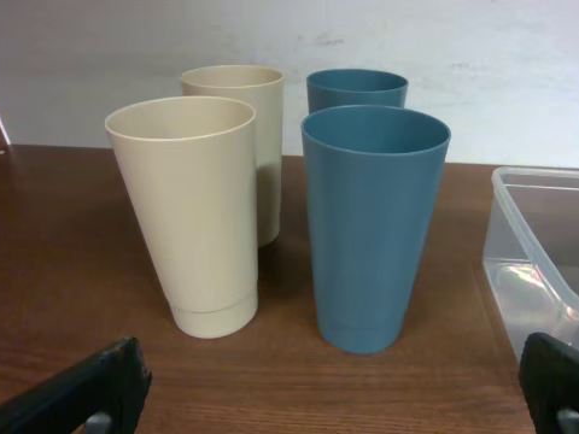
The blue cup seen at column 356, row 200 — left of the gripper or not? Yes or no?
no
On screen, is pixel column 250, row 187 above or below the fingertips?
above
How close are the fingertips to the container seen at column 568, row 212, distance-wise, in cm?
34.8cm
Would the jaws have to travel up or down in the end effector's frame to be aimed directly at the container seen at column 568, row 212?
down
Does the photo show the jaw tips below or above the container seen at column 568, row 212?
below
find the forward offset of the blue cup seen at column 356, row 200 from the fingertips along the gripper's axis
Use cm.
12.9cm
